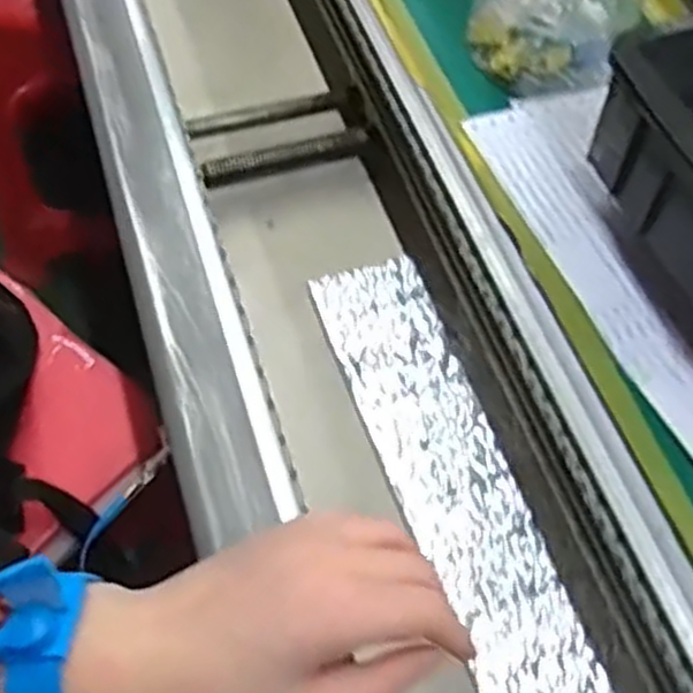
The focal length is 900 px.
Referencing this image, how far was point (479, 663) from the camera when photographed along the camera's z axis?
0.479m

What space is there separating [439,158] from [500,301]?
0.098 meters

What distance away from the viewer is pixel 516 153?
51.1cm

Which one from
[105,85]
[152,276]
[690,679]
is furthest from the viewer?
[105,85]

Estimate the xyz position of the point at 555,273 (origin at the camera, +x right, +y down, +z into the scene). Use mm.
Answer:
(109, -39, 473)

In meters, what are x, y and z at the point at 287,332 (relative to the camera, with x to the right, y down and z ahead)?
(-0.039, -0.010, 0.594)

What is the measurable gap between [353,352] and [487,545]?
0.465 feet

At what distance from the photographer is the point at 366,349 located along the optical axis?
569 mm

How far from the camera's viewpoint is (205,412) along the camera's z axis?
42.2cm

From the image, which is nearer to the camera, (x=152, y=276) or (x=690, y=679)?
(x=690, y=679)

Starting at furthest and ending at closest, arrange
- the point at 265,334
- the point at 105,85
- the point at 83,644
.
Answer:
1. the point at 265,334
2. the point at 105,85
3. the point at 83,644

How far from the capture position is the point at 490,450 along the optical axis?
21.12 inches

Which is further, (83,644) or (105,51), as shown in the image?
(105,51)

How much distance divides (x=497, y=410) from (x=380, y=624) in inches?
9.90

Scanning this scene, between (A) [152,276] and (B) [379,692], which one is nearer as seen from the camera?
(B) [379,692]

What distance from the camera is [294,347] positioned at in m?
0.589

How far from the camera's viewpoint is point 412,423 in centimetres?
54.7

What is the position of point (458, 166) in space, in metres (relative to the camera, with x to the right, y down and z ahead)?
(0.063, -0.102, 0.508)

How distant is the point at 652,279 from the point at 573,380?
0.238 feet

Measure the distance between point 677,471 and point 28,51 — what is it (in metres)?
0.925

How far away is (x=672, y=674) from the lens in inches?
15.38

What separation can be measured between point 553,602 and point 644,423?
4.85 inches

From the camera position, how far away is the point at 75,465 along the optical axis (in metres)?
0.706
